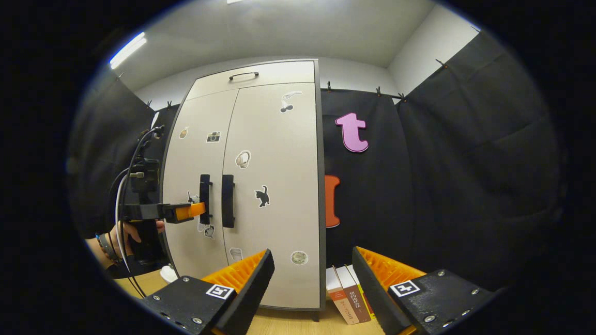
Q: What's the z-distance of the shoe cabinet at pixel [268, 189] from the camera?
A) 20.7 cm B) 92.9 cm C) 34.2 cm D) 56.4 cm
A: C
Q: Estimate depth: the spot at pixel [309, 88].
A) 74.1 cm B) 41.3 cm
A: B
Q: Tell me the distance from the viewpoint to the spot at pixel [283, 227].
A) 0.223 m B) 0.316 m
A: B
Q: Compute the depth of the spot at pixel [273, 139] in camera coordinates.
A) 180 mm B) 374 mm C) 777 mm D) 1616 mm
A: B
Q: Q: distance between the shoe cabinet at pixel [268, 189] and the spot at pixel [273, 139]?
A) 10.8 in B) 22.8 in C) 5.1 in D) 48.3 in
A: C
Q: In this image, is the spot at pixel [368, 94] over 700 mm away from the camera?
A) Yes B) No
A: A
